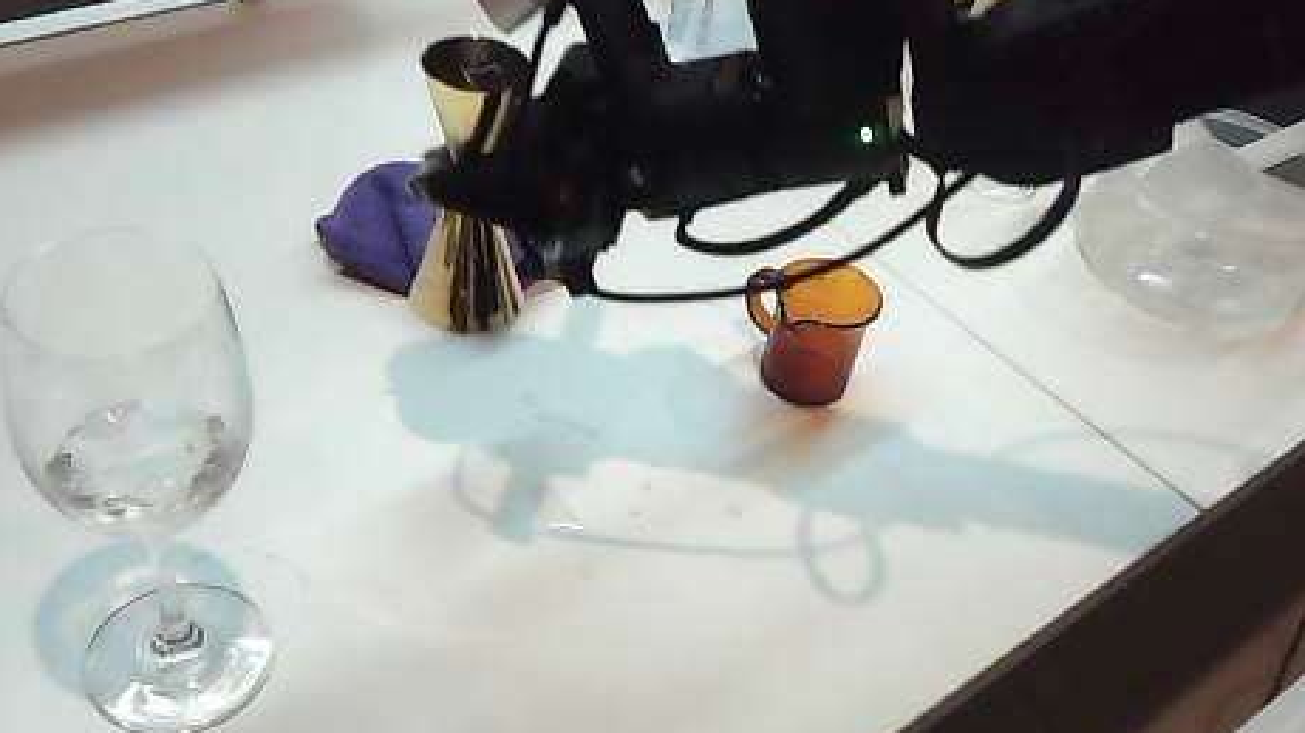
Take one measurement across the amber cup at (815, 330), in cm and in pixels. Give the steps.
Real size ~ 5.7 cm
Edge pixels: (769, 341), (874, 318)
Apparent size = sqrt((874 - 769)**2 + (341 - 318)**2) = 107 px
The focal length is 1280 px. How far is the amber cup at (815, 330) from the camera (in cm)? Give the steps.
Depth = focal length * real size / apparent size = 1280 * 5.7 / 107 = 68.2 cm
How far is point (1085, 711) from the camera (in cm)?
144.2
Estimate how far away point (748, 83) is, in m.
0.49
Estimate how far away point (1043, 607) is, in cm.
63.3
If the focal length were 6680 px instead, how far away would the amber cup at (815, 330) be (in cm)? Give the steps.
Depth = focal length * real size / apparent size = 6680 * 5.7 / 107 = 355.9 cm
